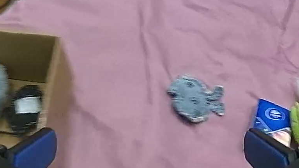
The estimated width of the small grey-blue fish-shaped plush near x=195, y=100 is 7.5 cm.
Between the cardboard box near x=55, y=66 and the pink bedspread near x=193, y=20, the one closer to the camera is the cardboard box.
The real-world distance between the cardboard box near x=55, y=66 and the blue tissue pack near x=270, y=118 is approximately 24.5 cm.
